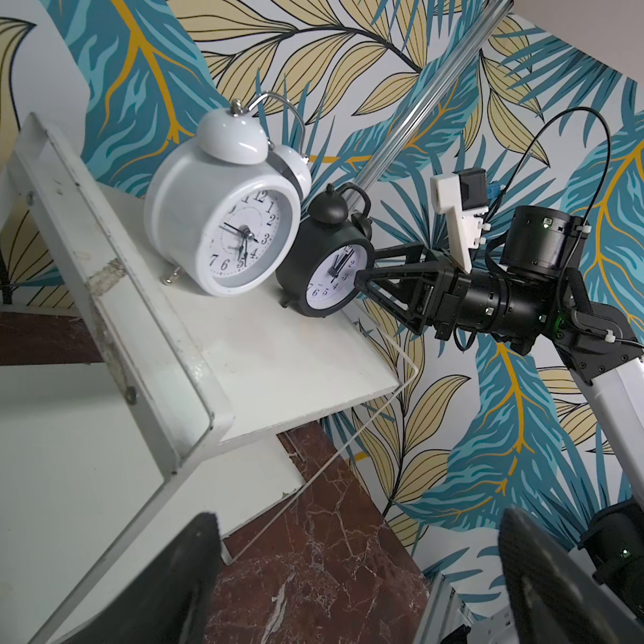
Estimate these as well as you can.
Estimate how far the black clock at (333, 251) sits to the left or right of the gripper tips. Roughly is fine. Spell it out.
Two centimetres left.
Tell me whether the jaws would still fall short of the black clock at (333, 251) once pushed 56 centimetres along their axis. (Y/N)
N.
